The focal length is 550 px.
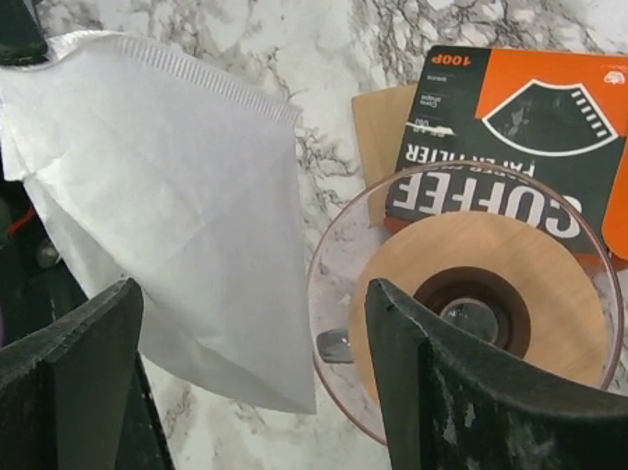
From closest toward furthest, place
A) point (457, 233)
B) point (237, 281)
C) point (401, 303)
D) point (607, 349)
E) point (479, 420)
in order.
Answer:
point (479, 420) < point (401, 303) < point (237, 281) < point (607, 349) < point (457, 233)

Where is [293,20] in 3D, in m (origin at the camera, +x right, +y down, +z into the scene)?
(-0.019, -0.197, 0.495)

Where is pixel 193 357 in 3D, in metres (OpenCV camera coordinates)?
(-0.032, 0.033, 0.145)

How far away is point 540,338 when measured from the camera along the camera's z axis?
26.9cm

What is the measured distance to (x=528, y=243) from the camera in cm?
28.2

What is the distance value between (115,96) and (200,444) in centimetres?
33.6

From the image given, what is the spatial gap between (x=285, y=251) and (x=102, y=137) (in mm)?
61

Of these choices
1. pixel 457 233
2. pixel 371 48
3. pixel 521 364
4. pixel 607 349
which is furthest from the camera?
pixel 371 48

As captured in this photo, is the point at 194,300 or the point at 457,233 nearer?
the point at 194,300

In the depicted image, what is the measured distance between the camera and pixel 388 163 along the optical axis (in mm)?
392

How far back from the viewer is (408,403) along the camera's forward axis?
0.103 meters

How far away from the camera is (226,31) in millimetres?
515

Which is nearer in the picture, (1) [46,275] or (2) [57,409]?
(2) [57,409]

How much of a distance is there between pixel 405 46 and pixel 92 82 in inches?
14.20

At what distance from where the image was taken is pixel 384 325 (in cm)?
12.4

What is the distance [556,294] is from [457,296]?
47 mm

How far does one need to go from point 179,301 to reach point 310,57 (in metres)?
0.383

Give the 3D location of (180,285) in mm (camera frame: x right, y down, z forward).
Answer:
(-34, 13, 138)

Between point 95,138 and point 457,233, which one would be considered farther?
point 457,233

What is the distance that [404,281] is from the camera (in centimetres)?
29.5

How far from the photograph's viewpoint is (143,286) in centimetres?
13.5

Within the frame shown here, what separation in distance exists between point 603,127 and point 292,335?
27.0 cm

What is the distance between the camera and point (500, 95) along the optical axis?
361mm
